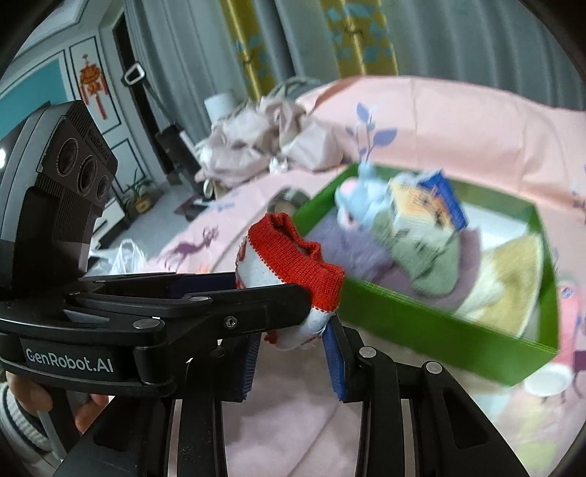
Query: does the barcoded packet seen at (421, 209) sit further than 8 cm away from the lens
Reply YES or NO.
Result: YES
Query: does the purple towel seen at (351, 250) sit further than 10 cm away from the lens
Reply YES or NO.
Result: YES
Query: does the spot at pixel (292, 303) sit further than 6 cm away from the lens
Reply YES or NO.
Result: YES
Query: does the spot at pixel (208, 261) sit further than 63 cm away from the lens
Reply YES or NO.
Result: NO
